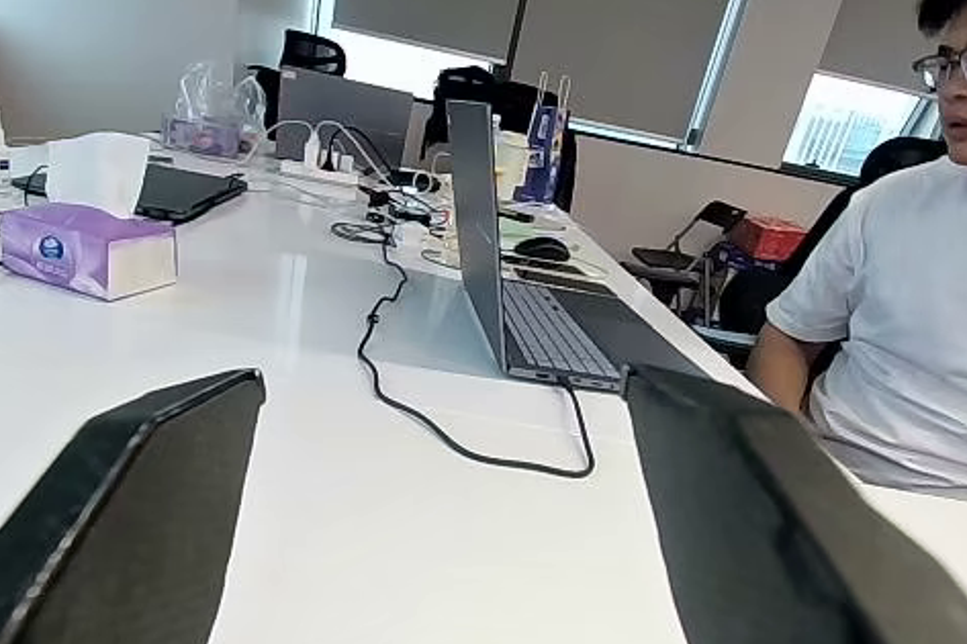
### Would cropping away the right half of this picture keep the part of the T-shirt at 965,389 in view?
no

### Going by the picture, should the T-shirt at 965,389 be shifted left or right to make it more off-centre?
right

